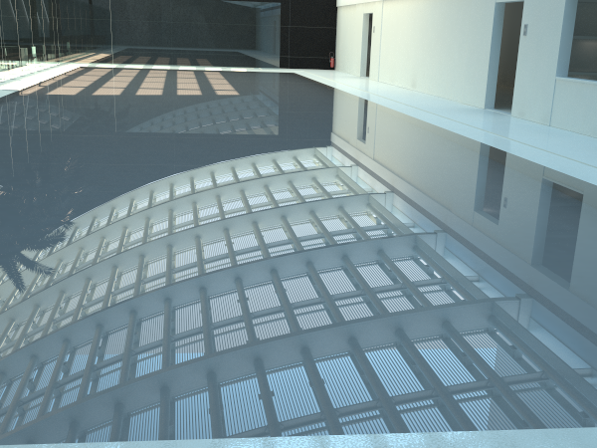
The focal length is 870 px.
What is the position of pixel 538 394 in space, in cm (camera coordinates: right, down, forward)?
(112, 79, 396)

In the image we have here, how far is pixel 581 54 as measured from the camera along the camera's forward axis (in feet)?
60.6

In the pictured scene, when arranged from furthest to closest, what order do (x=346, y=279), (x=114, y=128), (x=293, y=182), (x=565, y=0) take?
(x=565, y=0)
(x=114, y=128)
(x=293, y=182)
(x=346, y=279)

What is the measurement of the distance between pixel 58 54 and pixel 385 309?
3485 centimetres

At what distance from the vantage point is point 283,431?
349 cm

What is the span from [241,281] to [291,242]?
122 centimetres

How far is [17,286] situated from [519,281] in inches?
130

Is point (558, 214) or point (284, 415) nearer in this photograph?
point (284, 415)

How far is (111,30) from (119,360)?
3555cm

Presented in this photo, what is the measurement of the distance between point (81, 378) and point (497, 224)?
190 inches

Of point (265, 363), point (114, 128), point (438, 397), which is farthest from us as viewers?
point (114, 128)

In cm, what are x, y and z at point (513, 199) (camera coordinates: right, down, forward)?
(223, -24, 916)

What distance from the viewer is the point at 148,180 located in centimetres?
959

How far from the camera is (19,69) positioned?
2830cm

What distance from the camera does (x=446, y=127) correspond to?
53.9 ft

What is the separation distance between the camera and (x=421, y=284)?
5804 millimetres

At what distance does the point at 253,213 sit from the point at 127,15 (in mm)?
31879

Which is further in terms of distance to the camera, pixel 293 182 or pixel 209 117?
pixel 209 117

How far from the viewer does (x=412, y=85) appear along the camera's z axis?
89.8 ft

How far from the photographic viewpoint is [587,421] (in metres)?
3.67

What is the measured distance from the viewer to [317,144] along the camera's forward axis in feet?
43.6

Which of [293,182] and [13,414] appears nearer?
[13,414]

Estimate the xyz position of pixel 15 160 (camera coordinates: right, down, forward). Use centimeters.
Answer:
(-339, -73, 1071)
